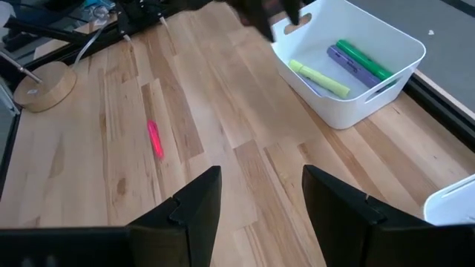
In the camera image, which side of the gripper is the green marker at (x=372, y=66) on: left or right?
Right
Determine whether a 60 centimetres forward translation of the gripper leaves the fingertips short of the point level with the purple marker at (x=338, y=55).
No
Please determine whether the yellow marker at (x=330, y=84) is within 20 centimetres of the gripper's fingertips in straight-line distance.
No
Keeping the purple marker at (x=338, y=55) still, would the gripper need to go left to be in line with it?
No
